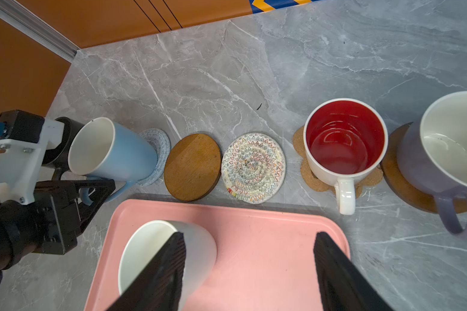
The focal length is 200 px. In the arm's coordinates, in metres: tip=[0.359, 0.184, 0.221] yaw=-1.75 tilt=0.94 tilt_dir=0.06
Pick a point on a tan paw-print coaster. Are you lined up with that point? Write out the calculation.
Tan paw-print coaster: at (370, 183)
Where the gripper would land if lowered vertically: (296, 231)
Gap right in the picture ≈ 0.101 m
Gap up in the picture ≈ 0.054 m
Picture right, in the arm's axes = (cos(yaw), sin(yaw)) = (cos(-1.75), sin(-1.75)) = (-0.178, -0.984)
Picture up, in the arm's axes = (-sin(yaw), cos(yaw)) = (0.984, -0.178)
Move = gap right × picture right + gap up × picture up = 0.101 × (-0.178, -0.984) + 0.054 × (0.984, -0.178) = (0.035, -0.109) m
Goal = tip + move = (0.359, 0.184) + (0.035, -0.109) = (0.394, 0.075) m
Distance to move = √(0.035² + (-0.109)²) = 0.114 m
Lined up (within 0.02 m)? 0.114 ≥ 0.02, so no
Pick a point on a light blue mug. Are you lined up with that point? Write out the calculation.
Light blue mug: at (110, 153)
Where the gripper would land if lowered vertically: (296, 231)
Gap right in the picture ≈ -0.237 m
Gap up in the picture ≈ 0.094 m
Picture right, in the arm's axes = (cos(yaw), sin(yaw)) = (cos(-1.75), sin(-1.75)) = (-0.178, -0.984)
Picture up, in the arm's axes = (-sin(yaw), cos(yaw)) = (0.984, -0.178)
Move = gap right × picture right + gap up × picture up = -0.237 × (-0.178, -0.984) + 0.094 × (0.984, -0.178) = (0.135, 0.216) m
Goal = tip + move = (0.359, 0.184) + (0.135, 0.216) = (0.494, 0.400) m
Distance to move = √(0.135² + 0.216²) = 0.255 m
Lined up (within 0.02 m)? 0.255 ≥ 0.02, so no
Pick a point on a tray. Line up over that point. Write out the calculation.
Tray: at (264, 276)
Where the gripper would land if lowered vertically: (296, 231)
Gap right in the picture ≈ -0.047 m
Gap up in the picture ≈ -0.050 m
Picture right, in the arm's axes = (cos(yaw), sin(yaw)) = (cos(-1.75), sin(-1.75)) = (-0.178, -0.984)
Picture up, in the arm's axes = (-sin(yaw), cos(yaw)) = (0.984, -0.178)
Move = gap right × picture right + gap up × picture up = -0.047 × (-0.178, -0.984) + (-0.050) × (0.984, -0.178) = (-0.041, 0.055) m
Goal = tip + move = (0.359, 0.184) + (-0.041, 0.055) = (0.318, 0.239) m
Distance to move = √((-0.041)² + 0.055²) = 0.069 m
Already lined up (within 0.02 m)? 0.069 ≥ 0.02, so no
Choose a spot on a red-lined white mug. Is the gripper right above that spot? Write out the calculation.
Red-lined white mug: at (344, 129)
Where the gripper would land if lowered vertically: (296, 231)
Gap right in the picture ≈ 0.079 m
Gap up in the picture ≈ 0.120 m
Picture right, in the arm's axes = (cos(yaw), sin(yaw)) = (cos(-1.75), sin(-1.75)) = (-0.178, -0.984)
Picture up, in the arm's axes = (-sin(yaw), cos(yaw)) = (0.984, -0.178)
Move = gap right × picture right + gap up × picture up = 0.079 × (-0.178, -0.984) + 0.120 × (0.984, -0.178) = (0.104, -0.099) m
Goal = tip + move = (0.359, 0.184) + (0.104, -0.099) = (0.463, 0.085) m
Distance to move = √(0.104² + (-0.099)²) = 0.144 m
Lined up (within 0.02 m)? 0.144 ≥ 0.02, so no
